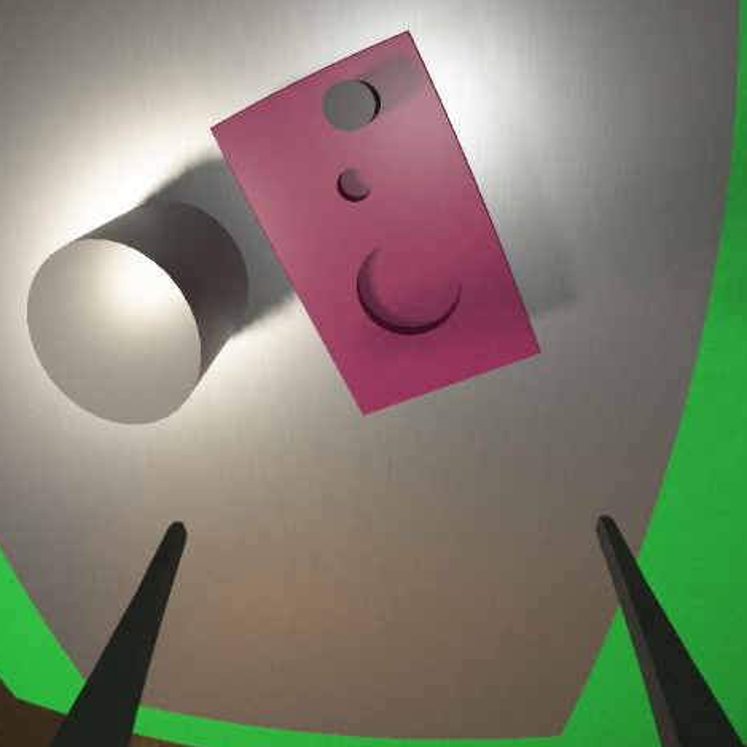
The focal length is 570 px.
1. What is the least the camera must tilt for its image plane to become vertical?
61 deg
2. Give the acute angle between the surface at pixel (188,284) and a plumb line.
0 deg
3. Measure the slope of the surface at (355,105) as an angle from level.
0 deg
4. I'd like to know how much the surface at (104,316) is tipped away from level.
0 deg
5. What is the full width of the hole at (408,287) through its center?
1 inch
